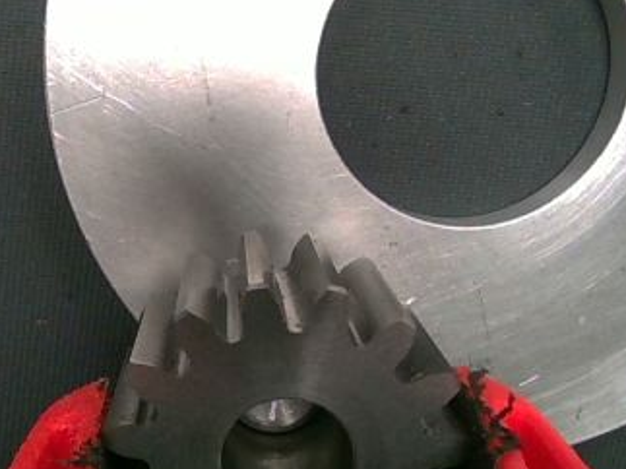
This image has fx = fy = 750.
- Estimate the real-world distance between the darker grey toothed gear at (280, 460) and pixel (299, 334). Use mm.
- 20 mm.
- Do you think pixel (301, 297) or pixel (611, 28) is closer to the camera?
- Pixel (301, 297).
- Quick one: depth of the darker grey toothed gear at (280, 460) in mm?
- 91 mm.
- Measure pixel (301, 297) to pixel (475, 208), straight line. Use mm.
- 55 mm.
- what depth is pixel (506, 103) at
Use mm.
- 130 mm.
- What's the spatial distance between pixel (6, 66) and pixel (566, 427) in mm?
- 115 mm.
